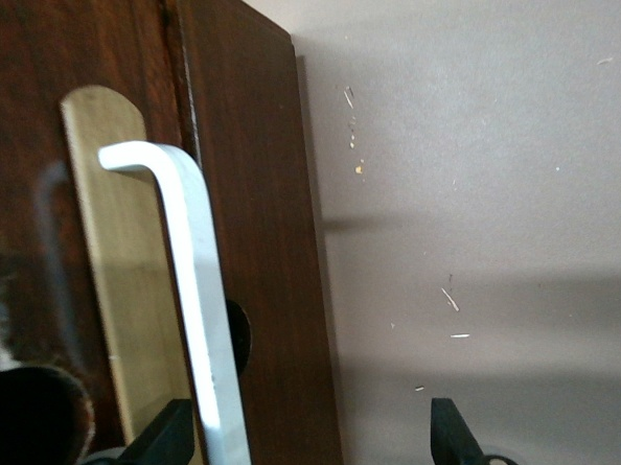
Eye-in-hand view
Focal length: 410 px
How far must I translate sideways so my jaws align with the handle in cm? 4 to the left
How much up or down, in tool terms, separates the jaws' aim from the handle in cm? 9 up
